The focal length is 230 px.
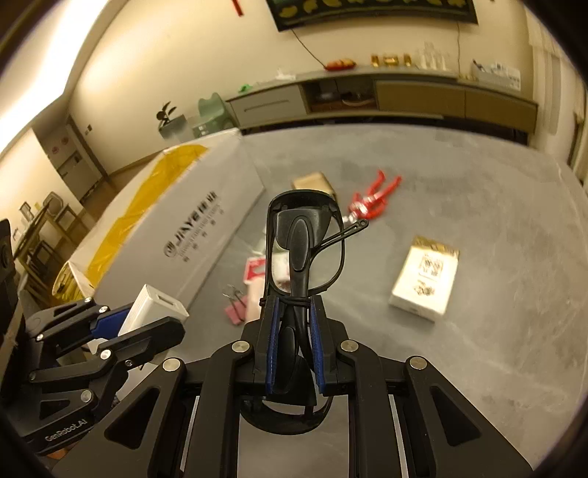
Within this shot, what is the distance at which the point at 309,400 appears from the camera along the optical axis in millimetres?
97

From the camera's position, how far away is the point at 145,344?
0.094 metres

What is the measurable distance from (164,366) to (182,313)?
0.057 metres

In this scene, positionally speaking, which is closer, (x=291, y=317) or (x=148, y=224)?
(x=291, y=317)

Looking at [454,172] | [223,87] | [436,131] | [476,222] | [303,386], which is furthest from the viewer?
[223,87]

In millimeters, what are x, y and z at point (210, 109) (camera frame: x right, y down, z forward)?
(-767, -1270, 1781)

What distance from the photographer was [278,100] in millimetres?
1385

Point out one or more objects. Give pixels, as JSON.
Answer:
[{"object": "worktop", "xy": [496, 257]}]

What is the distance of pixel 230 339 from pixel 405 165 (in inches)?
14.69

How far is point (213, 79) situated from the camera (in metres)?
1.647

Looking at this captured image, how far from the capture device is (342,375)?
0.067 meters

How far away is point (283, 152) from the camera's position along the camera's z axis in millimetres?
487

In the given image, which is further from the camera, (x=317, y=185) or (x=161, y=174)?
(x=161, y=174)

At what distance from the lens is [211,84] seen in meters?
1.699

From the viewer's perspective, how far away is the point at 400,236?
0.255 metres

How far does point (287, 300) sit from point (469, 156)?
17.35 inches

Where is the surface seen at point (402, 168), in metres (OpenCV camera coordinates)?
(0.190, -0.127, 0.336)

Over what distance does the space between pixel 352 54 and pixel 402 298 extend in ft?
5.763
